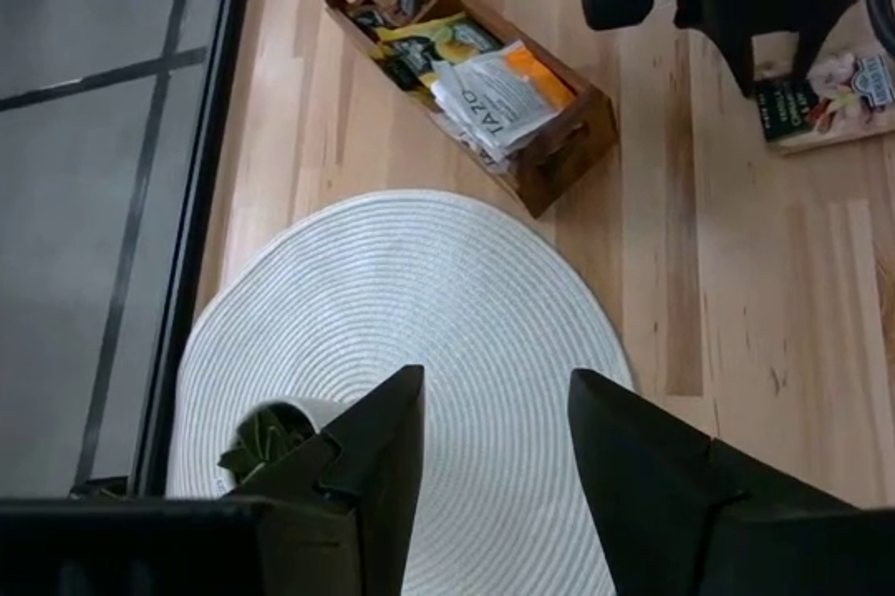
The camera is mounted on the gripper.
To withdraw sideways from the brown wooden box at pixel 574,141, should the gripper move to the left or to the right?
left
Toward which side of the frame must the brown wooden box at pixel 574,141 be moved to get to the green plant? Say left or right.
left
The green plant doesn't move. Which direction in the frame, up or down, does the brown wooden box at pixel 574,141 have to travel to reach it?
down
